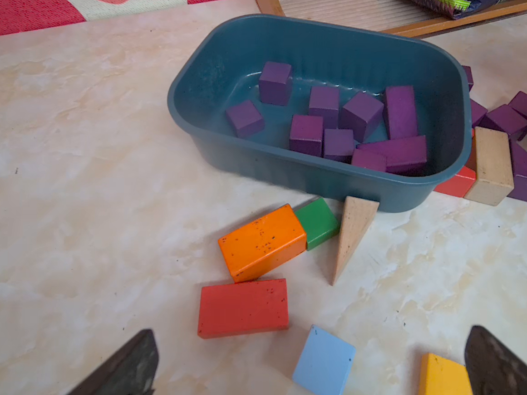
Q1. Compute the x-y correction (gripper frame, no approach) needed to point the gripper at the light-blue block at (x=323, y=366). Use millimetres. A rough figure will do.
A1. Right: 9 mm, down: 87 mm.

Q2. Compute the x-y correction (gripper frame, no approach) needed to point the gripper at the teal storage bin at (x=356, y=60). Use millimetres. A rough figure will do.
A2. Right: 51 mm, up: 39 mm.

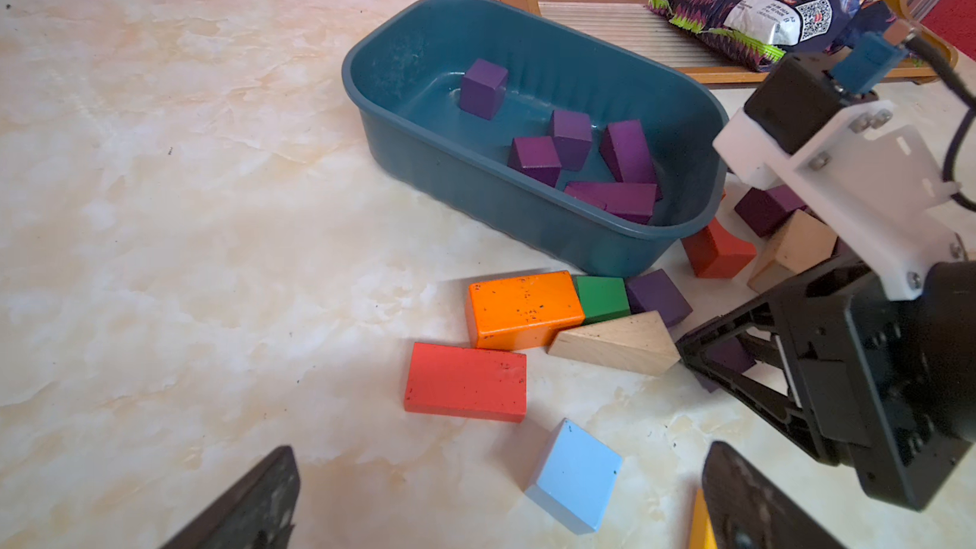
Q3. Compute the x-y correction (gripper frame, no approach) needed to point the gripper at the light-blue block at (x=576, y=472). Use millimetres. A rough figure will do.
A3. Right: 34 mm, down: 73 mm.

